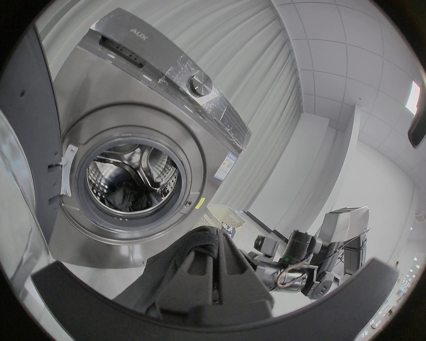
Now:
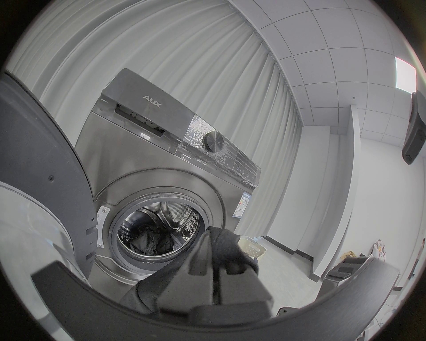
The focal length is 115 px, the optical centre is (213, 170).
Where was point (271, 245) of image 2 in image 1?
[250, 221]
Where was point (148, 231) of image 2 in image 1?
[124, 187]
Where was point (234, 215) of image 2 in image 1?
[216, 176]
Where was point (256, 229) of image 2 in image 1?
[239, 203]
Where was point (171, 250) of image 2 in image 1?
[147, 208]
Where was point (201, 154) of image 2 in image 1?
[185, 94]
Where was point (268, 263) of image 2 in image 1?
[246, 237]
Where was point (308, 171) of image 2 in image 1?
[298, 156]
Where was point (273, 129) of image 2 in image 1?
[272, 106]
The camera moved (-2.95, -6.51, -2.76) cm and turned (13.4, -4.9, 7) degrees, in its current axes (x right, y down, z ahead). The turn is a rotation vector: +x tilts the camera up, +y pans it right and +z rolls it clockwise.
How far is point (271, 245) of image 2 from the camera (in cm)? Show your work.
Match in image 1: (250, 221)
Lens distortion: too large to triangulate
Depth ≈ 183.0 cm
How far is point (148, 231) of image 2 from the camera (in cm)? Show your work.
Match in image 1: (124, 187)
Lens distortion: too large to triangulate
Depth ≈ 44.7 cm
